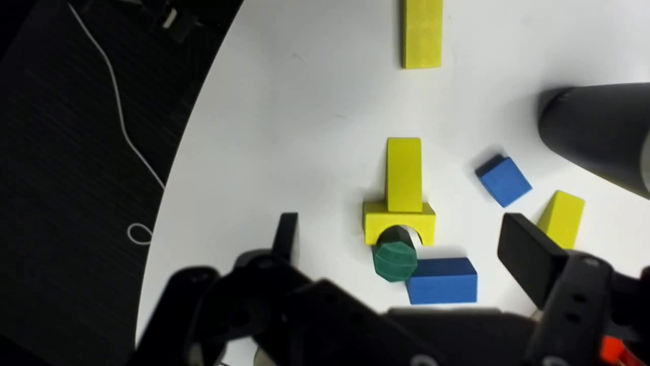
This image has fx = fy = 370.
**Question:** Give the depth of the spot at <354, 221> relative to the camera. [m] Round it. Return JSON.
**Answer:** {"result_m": 0.36}

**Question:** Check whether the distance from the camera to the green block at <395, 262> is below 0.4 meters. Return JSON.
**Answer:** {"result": true}

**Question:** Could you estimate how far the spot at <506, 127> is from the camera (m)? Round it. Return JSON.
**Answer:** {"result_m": 0.33}

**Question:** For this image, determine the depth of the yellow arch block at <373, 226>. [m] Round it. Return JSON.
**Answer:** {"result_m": 0.33}

